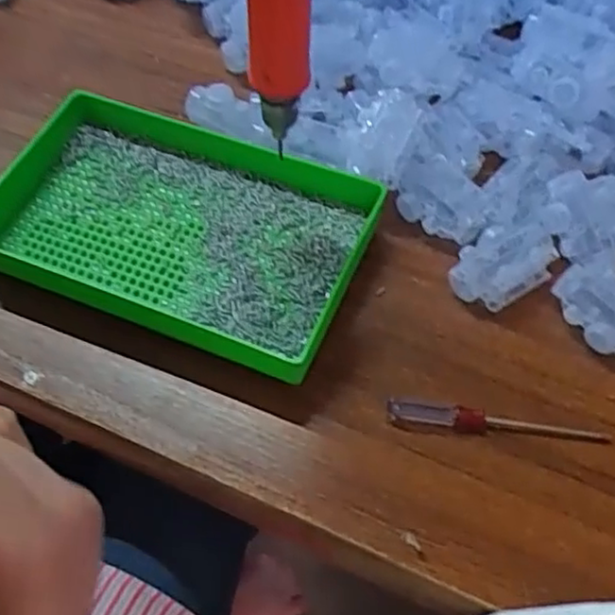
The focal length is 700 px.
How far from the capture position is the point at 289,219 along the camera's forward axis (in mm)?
479

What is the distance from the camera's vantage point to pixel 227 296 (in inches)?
17.59

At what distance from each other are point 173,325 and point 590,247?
10.66 inches

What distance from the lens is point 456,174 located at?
0.49 m

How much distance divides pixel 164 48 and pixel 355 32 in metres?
0.16

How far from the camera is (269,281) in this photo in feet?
1.48

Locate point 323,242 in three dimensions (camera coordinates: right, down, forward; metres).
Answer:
(0.011, -0.043, 0.468)

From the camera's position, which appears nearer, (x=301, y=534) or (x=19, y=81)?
(x=301, y=534)

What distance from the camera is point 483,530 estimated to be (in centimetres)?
38.4

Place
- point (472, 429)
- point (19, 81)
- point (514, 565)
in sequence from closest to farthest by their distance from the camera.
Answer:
point (514, 565) → point (472, 429) → point (19, 81)

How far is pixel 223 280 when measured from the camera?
453mm

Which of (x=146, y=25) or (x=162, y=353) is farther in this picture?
(x=146, y=25)

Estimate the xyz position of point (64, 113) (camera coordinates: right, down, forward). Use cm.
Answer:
(-17.5, -13.9, 50.8)

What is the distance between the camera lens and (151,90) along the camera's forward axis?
560mm

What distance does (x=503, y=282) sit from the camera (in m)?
0.45

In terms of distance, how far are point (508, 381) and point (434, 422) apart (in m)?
0.06

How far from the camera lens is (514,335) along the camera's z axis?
45.0 centimetres

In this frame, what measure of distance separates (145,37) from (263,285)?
0.28 metres

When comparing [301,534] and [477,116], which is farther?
[477,116]

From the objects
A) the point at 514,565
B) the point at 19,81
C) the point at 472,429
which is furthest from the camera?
the point at 19,81

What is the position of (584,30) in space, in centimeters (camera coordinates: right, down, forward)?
(19.8, -19.8, 51.3)

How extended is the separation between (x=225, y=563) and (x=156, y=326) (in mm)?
333

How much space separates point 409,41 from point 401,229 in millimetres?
135
